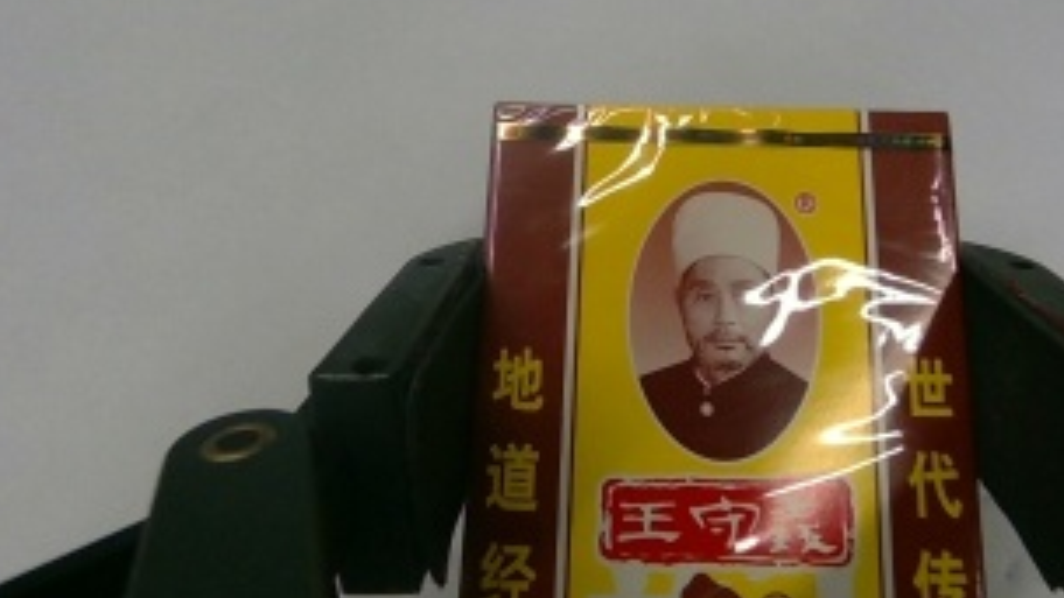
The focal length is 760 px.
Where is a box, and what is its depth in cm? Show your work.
Location: (726, 519)
Opposite edges: (484, 388), (967, 388)
Span in the image = 967 - 484 = 483 px
Real span ≈ 5.1 cm
Depth = focal length · real span / span in the image = 760 · 5.1 / 483 = 8.0 cm
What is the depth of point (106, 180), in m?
0.15
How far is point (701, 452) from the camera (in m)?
0.08
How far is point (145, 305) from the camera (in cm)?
14.2
